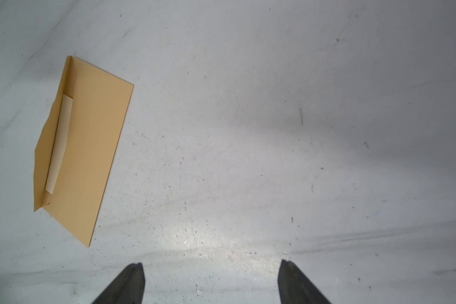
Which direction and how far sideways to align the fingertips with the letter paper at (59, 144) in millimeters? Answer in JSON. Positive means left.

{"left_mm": 215}

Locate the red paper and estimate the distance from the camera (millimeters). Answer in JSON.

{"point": null, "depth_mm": null}

